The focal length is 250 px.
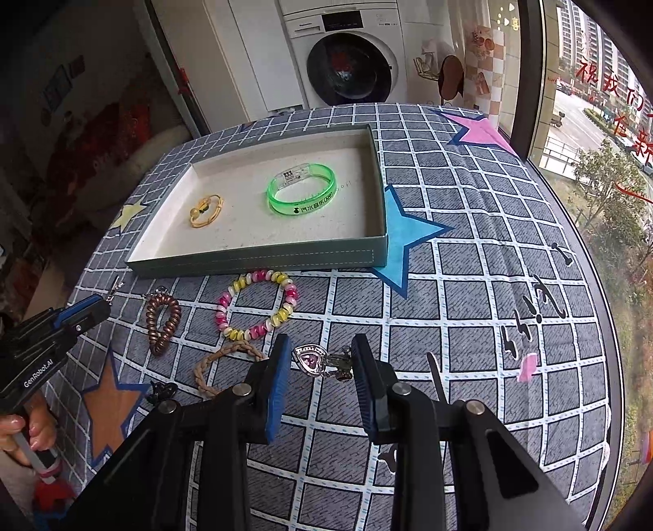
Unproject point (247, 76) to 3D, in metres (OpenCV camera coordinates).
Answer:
(-0.401, -1.130, 1.023)

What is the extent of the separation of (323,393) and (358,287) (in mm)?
84

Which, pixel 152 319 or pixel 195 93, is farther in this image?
pixel 195 93

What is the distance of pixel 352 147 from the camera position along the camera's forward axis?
0.31 meters

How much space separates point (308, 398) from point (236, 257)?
126 millimetres

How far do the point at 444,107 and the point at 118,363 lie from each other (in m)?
0.66

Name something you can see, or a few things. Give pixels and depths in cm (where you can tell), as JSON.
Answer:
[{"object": "yellow cord bracelet", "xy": [206, 210]}, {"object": "silver heart pendant", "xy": [312, 360]}, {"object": "green bangle", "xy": [302, 194]}, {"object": "shallow green tray", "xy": [261, 262], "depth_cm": 20.7}, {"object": "pink-yellow bead bracelet", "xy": [257, 306]}, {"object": "small dark clip", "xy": [163, 390], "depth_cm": 16.1}]

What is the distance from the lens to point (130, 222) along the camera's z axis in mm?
364

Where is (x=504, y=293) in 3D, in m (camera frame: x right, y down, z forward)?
(0.148, 0.012, 0.161)

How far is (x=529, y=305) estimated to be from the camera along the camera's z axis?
0.488ft

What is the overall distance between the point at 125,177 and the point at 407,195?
1.31 metres

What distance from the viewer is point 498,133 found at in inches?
11.69

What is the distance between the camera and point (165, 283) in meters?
0.25

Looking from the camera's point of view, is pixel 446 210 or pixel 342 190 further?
pixel 342 190

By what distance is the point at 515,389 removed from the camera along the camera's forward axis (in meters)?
0.12

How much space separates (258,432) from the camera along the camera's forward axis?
0.06 m

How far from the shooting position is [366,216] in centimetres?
23.1

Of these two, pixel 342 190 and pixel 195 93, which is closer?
pixel 342 190
